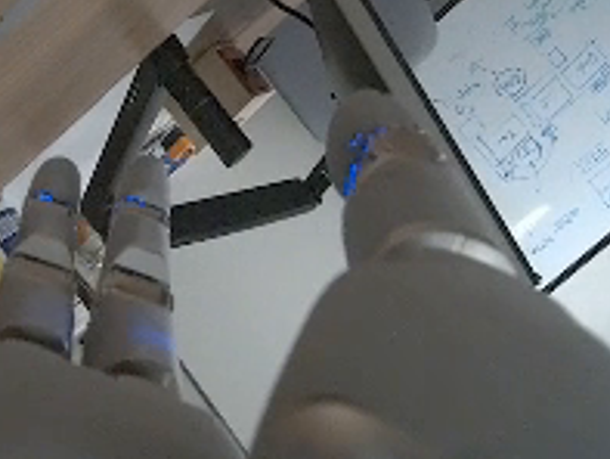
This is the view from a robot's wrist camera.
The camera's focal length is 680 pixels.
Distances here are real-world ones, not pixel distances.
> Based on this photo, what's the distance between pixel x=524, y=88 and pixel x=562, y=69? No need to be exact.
In the real scene, pixel x=524, y=88 and pixel x=562, y=69 are separated by 0.1 metres, point to point.
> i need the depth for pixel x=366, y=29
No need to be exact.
Relative to the camera, pixel x=366, y=29 sits at a depth of 0.6 metres.
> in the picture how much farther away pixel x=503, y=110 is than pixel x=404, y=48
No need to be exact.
How much farther pixel x=503, y=110 is than pixel x=404, y=48 from the camera: 0.3 metres.
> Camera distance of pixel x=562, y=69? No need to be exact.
From the lens, pixel x=562, y=69 is about 2.0 metres away.
